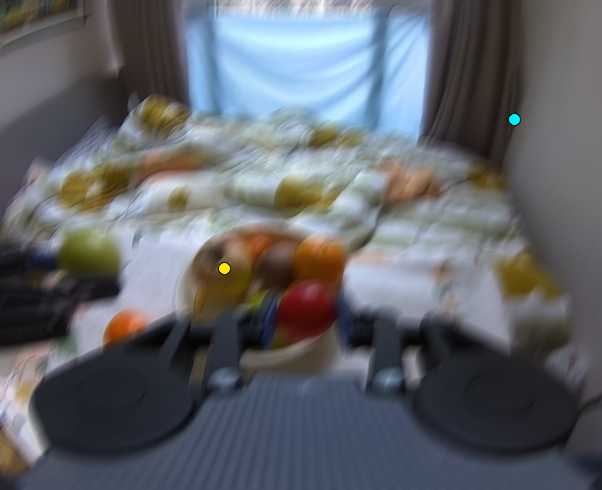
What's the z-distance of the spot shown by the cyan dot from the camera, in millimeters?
around 903 millimetres
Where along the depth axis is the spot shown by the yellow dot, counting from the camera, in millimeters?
around 285 millimetres
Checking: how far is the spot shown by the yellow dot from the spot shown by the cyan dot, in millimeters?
around 1298 millimetres
